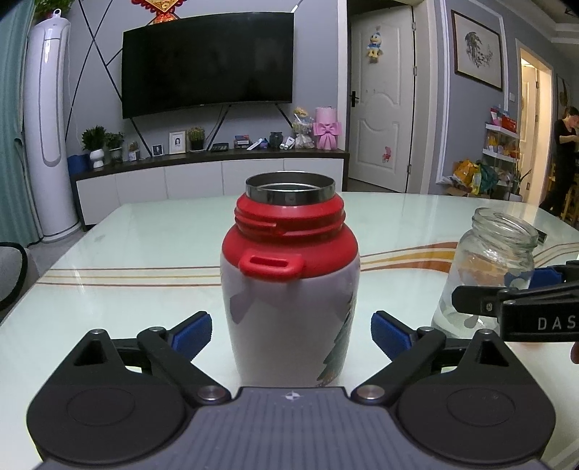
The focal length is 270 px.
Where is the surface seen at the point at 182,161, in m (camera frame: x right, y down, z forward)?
(-0.633, -0.505, 1.455)

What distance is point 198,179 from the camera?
1506mm

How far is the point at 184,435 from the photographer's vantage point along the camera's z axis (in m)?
0.044

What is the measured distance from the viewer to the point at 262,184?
12.0 centimetres

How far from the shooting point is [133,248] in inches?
13.98

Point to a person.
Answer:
(564, 159)

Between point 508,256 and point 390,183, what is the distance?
2.403 m

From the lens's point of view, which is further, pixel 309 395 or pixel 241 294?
pixel 241 294

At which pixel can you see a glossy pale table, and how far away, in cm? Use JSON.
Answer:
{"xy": [126, 253], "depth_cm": 34.4}

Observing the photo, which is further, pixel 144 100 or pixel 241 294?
pixel 144 100

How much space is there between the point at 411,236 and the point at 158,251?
1.262ft

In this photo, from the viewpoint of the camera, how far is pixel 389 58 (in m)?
1.818

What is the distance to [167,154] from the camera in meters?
1.655

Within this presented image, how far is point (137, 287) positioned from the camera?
273mm

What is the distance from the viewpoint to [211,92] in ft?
4.798

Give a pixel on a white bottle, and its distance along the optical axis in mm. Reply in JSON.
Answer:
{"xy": [289, 307], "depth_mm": 111}

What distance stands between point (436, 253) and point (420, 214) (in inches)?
6.47

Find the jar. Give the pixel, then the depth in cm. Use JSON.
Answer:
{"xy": [488, 267], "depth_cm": 13.6}

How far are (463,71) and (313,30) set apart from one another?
1.245m

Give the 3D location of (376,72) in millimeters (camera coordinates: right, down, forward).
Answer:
(779, -1584, 1997)

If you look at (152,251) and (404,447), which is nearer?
(404,447)
